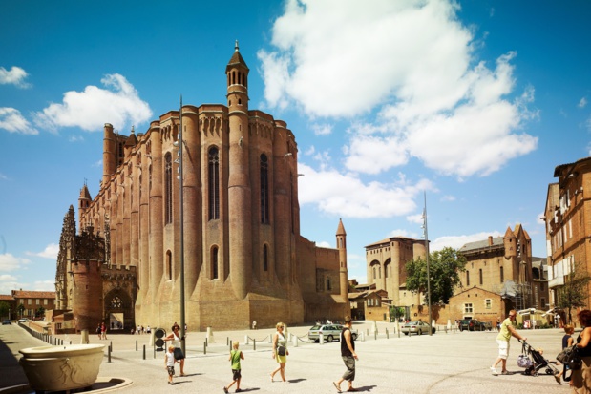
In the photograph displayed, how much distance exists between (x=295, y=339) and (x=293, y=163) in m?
35.4

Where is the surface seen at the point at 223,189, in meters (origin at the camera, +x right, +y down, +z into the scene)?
(-7.14, -0.76, 51.97)

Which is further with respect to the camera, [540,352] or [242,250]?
[242,250]

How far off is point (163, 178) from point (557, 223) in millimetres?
39483

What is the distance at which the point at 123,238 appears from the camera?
64.4 metres

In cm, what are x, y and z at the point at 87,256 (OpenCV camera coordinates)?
(-2655, 755, 6650)

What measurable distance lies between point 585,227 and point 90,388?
35.2m

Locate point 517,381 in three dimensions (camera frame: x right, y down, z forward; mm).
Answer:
(5271, 4385, 12406)

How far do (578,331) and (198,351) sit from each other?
2290cm

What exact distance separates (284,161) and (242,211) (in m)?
8.65

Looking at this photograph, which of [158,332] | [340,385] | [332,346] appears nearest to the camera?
[340,385]

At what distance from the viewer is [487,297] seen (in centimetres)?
5712

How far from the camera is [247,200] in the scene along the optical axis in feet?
171

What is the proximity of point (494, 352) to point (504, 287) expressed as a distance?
5782 centimetres

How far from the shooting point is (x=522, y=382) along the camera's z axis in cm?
1226

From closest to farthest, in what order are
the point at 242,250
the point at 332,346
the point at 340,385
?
1. the point at 340,385
2. the point at 332,346
3. the point at 242,250

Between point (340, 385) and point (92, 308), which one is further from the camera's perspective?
point (92, 308)

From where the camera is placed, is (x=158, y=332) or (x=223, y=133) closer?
(x=158, y=332)

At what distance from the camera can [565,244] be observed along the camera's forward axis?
4519 cm

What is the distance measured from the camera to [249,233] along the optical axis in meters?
51.5

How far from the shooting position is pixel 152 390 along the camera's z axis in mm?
12883

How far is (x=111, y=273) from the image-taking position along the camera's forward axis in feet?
185

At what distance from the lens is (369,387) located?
12.2m
